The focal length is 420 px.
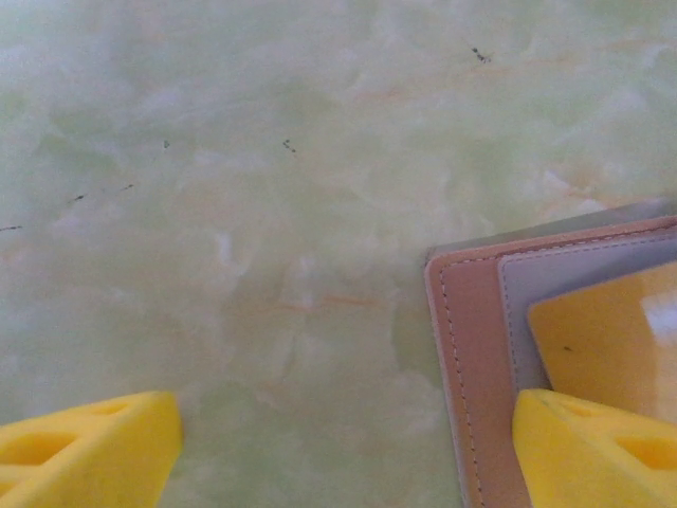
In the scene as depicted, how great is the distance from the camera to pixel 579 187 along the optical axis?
102 mm

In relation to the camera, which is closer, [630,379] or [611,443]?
[611,443]

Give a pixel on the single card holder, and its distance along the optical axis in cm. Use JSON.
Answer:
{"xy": [476, 361], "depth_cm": 9.7}

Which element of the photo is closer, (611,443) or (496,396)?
(611,443)

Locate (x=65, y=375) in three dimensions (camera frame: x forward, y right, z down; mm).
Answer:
(94, -62, 28)

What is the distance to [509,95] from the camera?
10.3cm

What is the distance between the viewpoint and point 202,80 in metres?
0.100

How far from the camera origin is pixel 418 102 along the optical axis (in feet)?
0.334

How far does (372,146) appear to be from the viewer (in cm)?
10.0

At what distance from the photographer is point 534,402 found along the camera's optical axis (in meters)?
0.085

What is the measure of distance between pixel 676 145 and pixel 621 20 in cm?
3.5

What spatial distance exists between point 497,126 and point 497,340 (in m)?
0.052

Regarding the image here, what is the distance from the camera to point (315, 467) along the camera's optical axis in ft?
0.309

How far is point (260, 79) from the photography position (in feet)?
0.330

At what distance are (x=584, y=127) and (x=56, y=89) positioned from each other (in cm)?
12.9

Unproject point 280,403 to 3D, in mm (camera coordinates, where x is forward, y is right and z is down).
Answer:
(95, -13, 34)

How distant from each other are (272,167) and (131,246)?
0.123 feet

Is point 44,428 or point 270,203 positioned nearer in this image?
point 44,428
